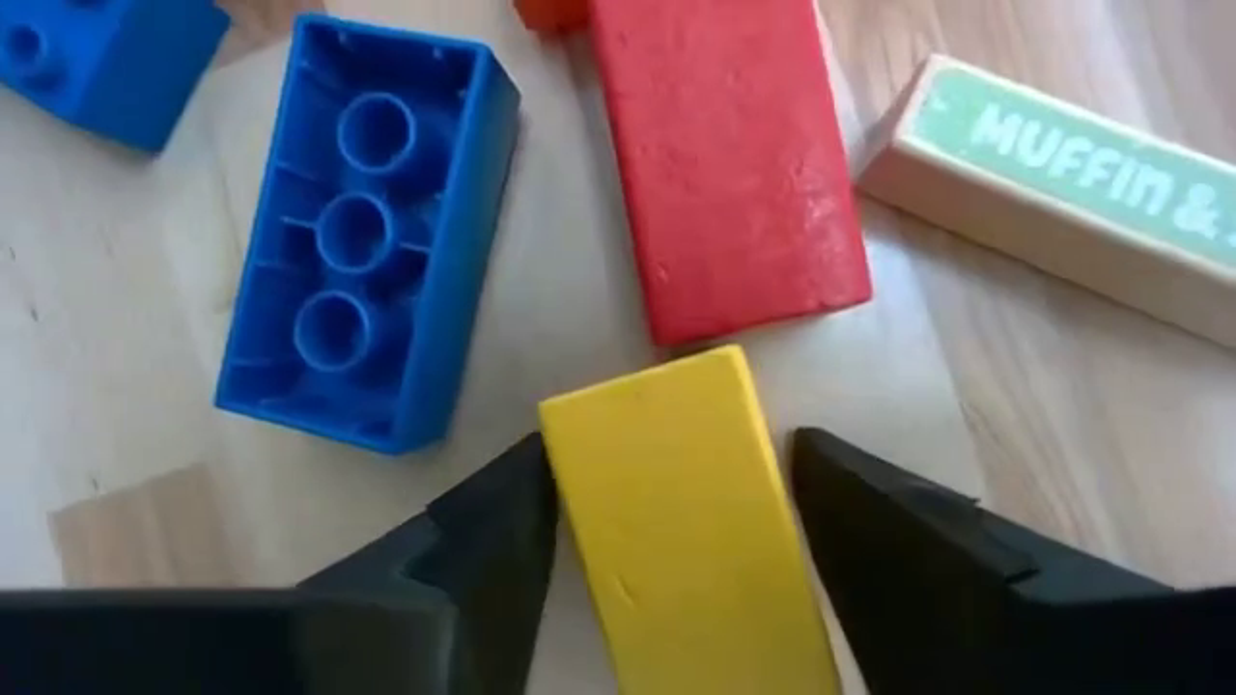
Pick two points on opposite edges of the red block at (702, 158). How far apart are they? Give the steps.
Real span ≈ 2.8 cm
Endpoints: (622, 175), (838, 132)
Span in pixels = √((838 - 622)² + (175 - 132)²) = 220 px
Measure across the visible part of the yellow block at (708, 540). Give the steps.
Real span ≈ 2.7 cm
Endpoints: (589, 577), (791, 516)
Span in pixels = √((791 - 589)² + (577 - 516)²) = 211 px
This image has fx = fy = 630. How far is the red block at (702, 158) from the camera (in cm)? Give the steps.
Depth = focal length × real span / span in pixels = 630 × 2.8 / 220 = 8.0 cm
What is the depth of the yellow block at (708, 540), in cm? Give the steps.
Depth = focal length × real span / span in pixels = 630 × 2.7 / 211 = 8.1 cm
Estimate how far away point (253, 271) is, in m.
0.09
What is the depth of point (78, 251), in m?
0.13
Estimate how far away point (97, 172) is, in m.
0.12
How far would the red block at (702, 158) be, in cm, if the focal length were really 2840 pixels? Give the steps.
Depth = focal length × real span / span in pixels = 2840 × 2.8 / 220 = 36.1 cm
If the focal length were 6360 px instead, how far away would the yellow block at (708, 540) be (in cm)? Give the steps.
Depth = focal length × real span / span in pixels = 6360 × 2.7 / 211 = 81.4 cm
